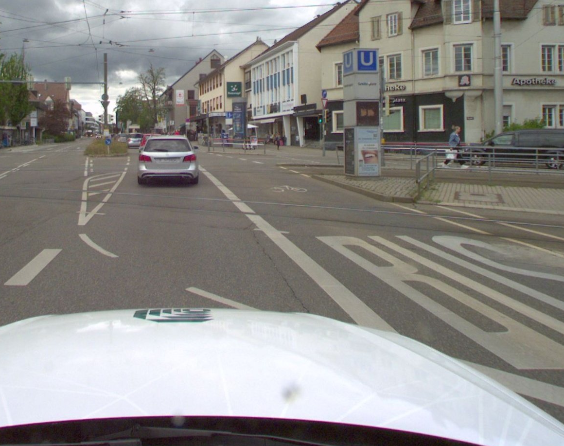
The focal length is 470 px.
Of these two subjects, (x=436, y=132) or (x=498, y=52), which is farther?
(x=436, y=132)

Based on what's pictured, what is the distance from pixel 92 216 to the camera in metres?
8.55

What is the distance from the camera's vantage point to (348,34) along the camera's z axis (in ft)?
124

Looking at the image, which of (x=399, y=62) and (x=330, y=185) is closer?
(x=330, y=185)

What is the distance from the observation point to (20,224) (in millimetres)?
7642

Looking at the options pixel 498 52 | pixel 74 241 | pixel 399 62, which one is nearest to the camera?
pixel 74 241

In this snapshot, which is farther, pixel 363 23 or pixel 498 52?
pixel 363 23

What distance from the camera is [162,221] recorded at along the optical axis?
8.26m

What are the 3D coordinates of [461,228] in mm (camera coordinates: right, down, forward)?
(2709, 17, 8628)

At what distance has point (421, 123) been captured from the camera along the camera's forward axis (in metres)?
35.5

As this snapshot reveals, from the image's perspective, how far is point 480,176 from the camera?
1769 cm

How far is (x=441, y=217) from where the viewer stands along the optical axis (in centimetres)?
970

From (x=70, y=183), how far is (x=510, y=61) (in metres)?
30.9

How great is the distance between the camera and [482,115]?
1338 inches

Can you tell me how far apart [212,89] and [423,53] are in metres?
37.9

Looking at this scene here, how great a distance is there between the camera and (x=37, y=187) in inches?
517

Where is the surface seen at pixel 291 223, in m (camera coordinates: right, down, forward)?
(0.09, -0.01, 8.68)

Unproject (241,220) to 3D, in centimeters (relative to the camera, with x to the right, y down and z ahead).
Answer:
(-76, -4, 859)

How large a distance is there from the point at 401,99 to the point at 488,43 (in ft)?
20.4

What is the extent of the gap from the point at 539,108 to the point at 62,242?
35.7 metres

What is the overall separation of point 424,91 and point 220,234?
101ft

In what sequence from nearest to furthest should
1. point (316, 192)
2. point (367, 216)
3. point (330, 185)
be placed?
point (367, 216) → point (316, 192) → point (330, 185)

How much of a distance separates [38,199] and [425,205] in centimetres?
874
